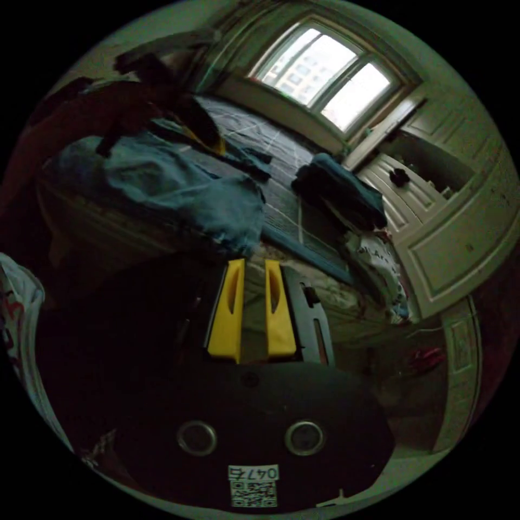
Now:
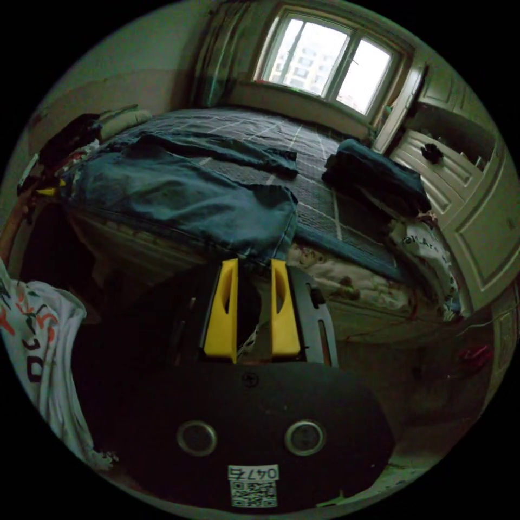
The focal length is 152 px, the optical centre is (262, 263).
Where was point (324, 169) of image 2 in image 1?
[295, 177]
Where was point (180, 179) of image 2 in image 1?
[158, 161]
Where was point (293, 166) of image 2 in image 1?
[267, 169]
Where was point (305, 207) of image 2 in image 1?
[273, 210]
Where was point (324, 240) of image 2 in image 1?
[287, 242]
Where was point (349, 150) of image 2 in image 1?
[321, 164]
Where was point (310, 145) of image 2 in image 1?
[284, 152]
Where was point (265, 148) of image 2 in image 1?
[243, 147]
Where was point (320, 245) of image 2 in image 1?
[284, 245]
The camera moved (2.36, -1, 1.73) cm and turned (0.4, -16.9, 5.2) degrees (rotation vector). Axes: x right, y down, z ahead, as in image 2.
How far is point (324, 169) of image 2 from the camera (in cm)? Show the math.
In image 1: (295, 177)
Lens distortion: too large to triangulate
Depth by eye ≈ 60.2 cm
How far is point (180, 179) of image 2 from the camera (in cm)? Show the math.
In image 1: (158, 161)
Lens distortion: too large to triangulate
Depth by eye ≈ 29.7 cm
